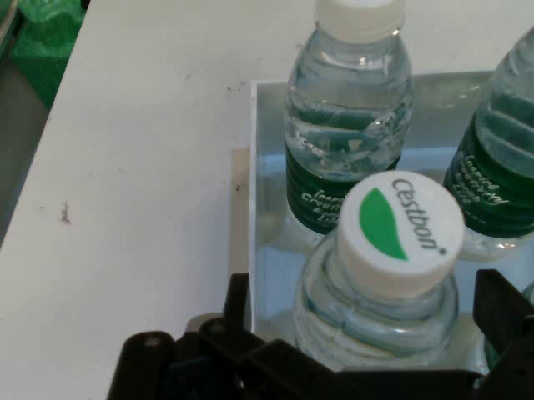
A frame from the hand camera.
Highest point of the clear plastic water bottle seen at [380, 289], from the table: 19 centimetres
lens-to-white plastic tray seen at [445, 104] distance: 32 centimetres
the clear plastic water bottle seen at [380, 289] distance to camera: 14 centimetres
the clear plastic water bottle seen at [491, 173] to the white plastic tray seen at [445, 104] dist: 9 centimetres
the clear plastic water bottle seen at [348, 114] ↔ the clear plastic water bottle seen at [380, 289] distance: 9 centimetres
